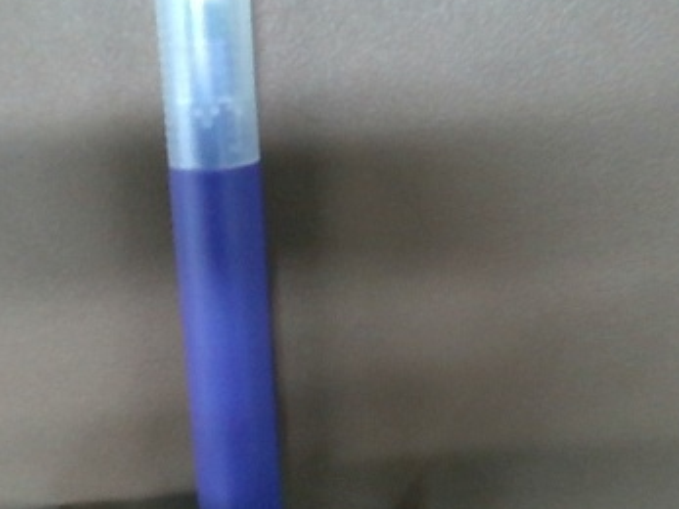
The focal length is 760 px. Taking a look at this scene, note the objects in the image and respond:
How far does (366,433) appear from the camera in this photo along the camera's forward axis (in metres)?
0.14

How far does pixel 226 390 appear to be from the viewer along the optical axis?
0.429 ft

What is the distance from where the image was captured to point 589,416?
0.469 ft

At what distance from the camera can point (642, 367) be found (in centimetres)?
14.1

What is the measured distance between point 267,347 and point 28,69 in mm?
63

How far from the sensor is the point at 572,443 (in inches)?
5.68

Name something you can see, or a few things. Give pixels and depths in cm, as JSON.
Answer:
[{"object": "purple pen", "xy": [227, 429], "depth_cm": 13.2}]

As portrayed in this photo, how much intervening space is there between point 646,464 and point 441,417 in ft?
0.13

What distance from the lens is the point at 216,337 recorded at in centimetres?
12.9

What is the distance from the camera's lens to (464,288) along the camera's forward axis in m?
0.14

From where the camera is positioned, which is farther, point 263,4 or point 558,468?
point 558,468

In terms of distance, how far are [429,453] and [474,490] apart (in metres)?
0.01

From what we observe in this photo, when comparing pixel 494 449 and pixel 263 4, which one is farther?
pixel 494 449

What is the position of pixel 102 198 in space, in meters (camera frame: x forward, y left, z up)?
(0.130, 0.042, 0.010)

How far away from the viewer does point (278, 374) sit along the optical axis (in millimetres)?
139

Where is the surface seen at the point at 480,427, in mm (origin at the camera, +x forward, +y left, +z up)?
(143, -26, -32)

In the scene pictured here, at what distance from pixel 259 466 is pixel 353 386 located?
22 millimetres
